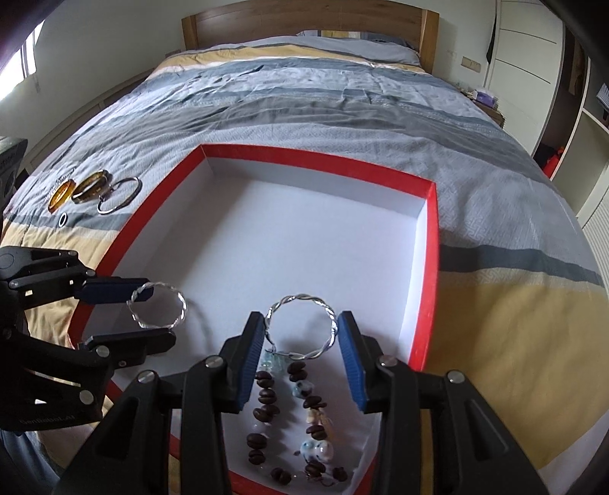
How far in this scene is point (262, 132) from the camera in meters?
0.271

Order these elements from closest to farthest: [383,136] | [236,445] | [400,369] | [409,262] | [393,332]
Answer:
1. [400,369]
2. [236,445]
3. [393,332]
4. [409,262]
5. [383,136]

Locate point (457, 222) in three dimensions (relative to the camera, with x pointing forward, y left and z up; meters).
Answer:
(0.170, -0.136, 0.029)

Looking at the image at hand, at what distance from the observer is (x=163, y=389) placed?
2.47 inches

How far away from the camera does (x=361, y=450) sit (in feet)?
0.291

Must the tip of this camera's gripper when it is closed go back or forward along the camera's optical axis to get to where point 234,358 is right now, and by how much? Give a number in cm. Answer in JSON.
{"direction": "back", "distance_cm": 4.8}

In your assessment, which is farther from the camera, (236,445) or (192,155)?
(192,155)

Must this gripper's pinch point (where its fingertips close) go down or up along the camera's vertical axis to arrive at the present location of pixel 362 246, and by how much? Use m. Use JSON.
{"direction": "up", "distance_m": 0.043}

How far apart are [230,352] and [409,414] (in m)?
0.069

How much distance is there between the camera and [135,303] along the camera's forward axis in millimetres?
143

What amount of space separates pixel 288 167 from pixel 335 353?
14.4 cm

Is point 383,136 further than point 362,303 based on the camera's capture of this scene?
Yes

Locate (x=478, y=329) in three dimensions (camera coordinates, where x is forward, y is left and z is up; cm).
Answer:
(11.6, -11.7, -4.8)

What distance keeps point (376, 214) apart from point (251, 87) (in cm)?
51.7

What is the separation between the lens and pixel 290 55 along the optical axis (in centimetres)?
84.7

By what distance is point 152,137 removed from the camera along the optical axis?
31.0 cm

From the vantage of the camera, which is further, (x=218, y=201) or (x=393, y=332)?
(x=218, y=201)

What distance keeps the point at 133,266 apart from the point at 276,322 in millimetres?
124

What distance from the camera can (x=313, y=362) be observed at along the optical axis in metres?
0.120

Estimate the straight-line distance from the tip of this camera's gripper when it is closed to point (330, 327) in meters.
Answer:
0.017

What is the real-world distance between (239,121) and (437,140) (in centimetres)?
29.4

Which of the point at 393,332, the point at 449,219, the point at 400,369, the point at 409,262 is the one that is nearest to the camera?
the point at 400,369

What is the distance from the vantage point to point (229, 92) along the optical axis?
17.63 inches

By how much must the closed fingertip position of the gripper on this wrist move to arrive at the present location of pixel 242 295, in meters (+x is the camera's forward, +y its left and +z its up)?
(0.017, 0.039, 0.012)

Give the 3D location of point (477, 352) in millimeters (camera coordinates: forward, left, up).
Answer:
(108, -111, -61)

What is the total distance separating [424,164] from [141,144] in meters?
0.427

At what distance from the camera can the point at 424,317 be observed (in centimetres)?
10.2
